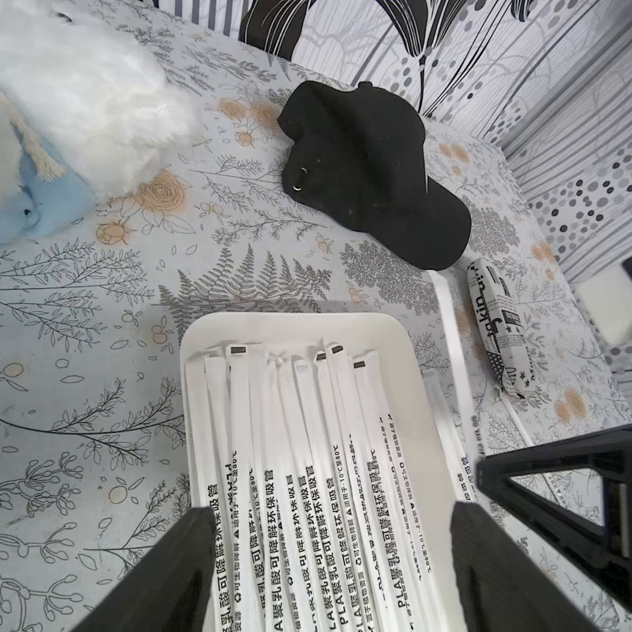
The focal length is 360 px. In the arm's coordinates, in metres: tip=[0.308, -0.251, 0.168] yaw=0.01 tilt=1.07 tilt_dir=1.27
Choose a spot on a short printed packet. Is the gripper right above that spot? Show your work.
Short printed packet: pixel (500, 329)
Going straight down, the gripper lands at: (201, 529)
Gap right in the image ≈ 0.282 m
Gap up in the image ≈ 0.180 m
Image right, in the arm's axes = (cos(yaw), sin(yaw)) = (cos(0.01), sin(0.01)) = (1.000, 0.010)
Image up, in the arm's axes = (-sin(yaw), cos(yaw)) = (-0.010, 1.000)
Move = gap right × image right + gap up × image up = 0.282 × (1.000, 0.010) + 0.180 × (-0.010, 1.000) = (0.280, 0.183) m
Goal = tip + move = (0.308, -0.251) + (0.280, 0.183) = (0.588, -0.068) m
Distance to move = √(0.280² + 0.183²) = 0.334 m
Lined up (within 0.02 m)? 0.334 ≥ 0.02, so no
